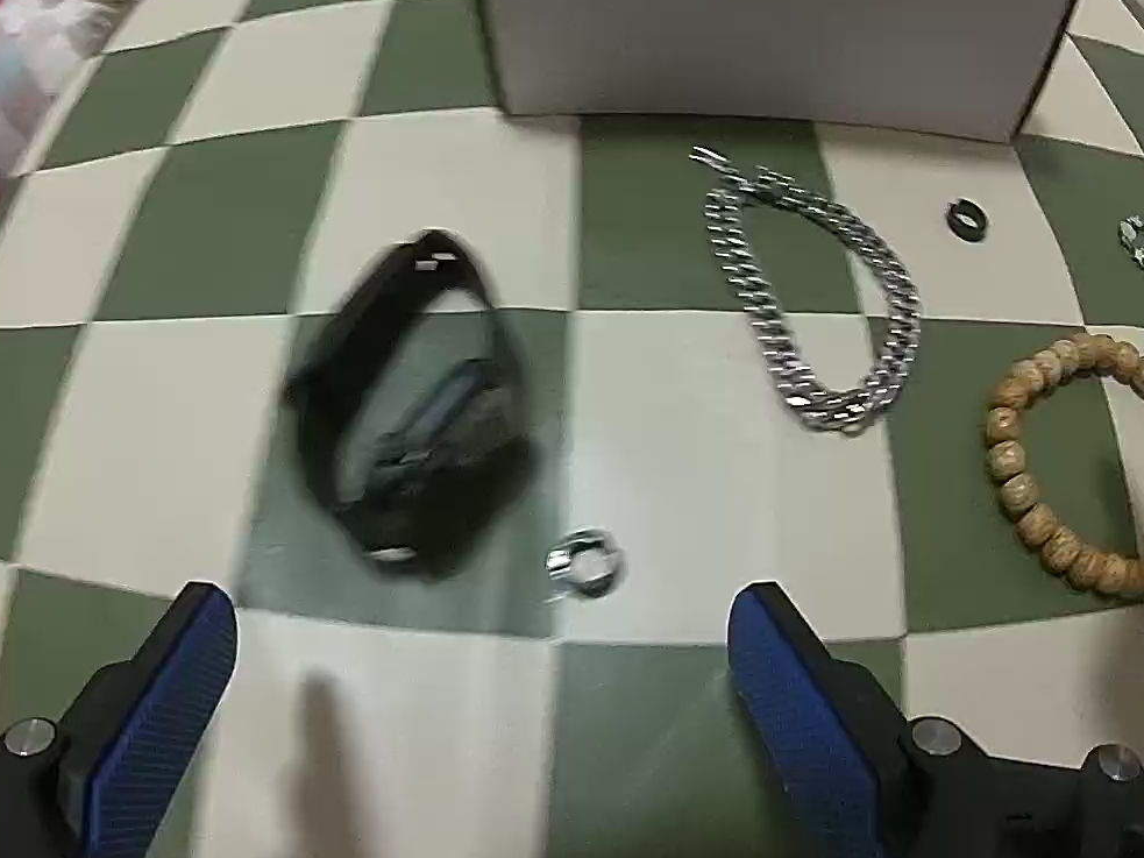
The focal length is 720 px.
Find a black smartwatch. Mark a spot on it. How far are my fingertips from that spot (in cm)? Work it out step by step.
Where the fingertips would meet: pixel (478, 578), depth ~ 13.1 cm
Black smartwatch: pixel (438, 476), depth ~ 13.5 cm
Forward = object depth - fingertip depth = 13.5 - 13.1 = 0.4 cm
Right of the fingertips ~ -0.8 cm
Down from the fingertips ~ -1.9 cm
Total distance = sqrt(forward**2 + right**2 + down**2) = sqrt(0.4**2 + (-0.8)**2 + (-1.9)**2) = 2.1 cm
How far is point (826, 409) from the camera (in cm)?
14.9
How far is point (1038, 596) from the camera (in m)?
0.12
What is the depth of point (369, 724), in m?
0.14
